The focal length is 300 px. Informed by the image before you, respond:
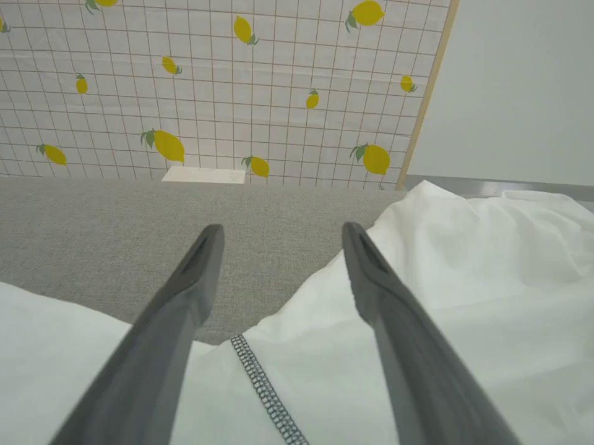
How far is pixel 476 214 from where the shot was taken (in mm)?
252

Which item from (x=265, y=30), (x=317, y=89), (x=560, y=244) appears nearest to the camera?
(x=560, y=244)

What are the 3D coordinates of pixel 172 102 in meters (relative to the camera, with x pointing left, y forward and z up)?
(0.326, 0.754, 0.314)

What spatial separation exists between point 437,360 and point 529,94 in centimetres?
122.5

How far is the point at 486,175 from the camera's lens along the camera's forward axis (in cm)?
113.9

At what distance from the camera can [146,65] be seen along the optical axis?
696 mm

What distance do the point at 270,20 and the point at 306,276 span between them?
0.667 meters

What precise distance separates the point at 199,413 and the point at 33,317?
0.130m

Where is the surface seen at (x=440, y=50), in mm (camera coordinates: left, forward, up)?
(-344, 731, 415)

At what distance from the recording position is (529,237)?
255 mm

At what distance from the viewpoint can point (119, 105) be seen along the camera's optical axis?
747 millimetres

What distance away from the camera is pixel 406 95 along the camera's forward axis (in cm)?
78.7

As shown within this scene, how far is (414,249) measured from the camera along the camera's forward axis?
0.791ft

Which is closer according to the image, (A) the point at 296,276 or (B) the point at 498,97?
(A) the point at 296,276

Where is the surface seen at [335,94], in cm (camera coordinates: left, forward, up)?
(-9.6, 77.5, 32.9)

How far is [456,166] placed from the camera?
1108 mm

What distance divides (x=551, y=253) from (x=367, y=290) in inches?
9.30

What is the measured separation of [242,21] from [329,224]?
605 millimetres

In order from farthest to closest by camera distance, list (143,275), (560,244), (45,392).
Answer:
(560,244) > (143,275) > (45,392)

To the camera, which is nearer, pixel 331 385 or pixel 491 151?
pixel 331 385

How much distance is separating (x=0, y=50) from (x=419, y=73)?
104.1 centimetres

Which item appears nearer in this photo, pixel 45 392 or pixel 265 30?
pixel 45 392

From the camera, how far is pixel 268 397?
164 millimetres
